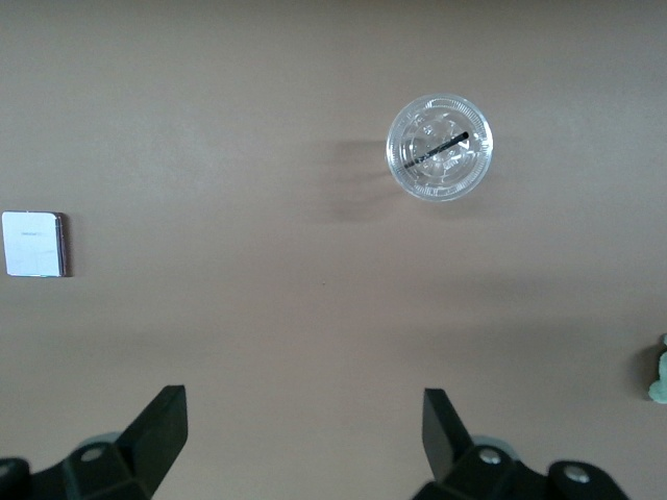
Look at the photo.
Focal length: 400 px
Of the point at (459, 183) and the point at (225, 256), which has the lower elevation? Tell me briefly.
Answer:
It's the point at (225, 256).
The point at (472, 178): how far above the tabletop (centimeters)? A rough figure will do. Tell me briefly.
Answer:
It's 15 centimetres up.
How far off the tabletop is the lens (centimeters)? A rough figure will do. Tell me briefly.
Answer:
It's 53 centimetres up.
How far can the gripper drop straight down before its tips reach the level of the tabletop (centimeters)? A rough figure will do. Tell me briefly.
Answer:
The drop is 37 centimetres.
